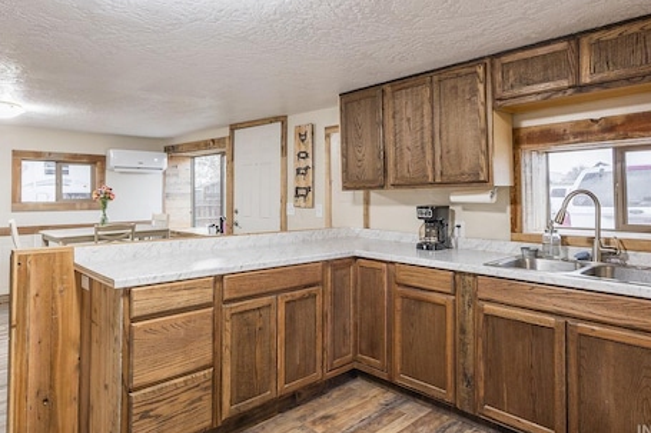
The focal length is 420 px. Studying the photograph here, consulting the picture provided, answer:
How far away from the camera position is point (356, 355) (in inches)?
119

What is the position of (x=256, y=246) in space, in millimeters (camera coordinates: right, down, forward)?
(-510, 217, 3127)

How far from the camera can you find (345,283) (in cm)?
292

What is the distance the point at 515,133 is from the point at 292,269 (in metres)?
1.72

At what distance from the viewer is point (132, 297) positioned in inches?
75.0

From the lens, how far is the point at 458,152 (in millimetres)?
2725

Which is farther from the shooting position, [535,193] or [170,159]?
[170,159]

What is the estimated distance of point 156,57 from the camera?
2.56 meters

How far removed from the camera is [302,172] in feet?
13.9

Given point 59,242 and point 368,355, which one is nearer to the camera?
point 368,355

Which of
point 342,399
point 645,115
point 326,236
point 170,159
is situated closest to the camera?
point 645,115

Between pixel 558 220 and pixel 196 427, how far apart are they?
2232 millimetres

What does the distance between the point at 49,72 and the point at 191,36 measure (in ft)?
4.36

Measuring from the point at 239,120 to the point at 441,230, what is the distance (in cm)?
278

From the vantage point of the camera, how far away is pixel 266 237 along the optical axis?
3.22 metres

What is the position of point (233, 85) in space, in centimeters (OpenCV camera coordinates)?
(-72, -104, 322)

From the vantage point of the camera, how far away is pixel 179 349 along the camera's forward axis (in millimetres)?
2080

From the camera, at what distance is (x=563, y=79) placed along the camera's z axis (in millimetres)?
2275

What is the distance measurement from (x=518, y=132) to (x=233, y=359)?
2258 mm

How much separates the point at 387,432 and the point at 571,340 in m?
1.08

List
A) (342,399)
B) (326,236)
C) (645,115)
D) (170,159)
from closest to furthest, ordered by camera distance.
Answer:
(645,115) < (342,399) < (326,236) < (170,159)

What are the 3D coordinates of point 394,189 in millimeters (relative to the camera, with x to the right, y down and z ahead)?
(514, -209, 3140)
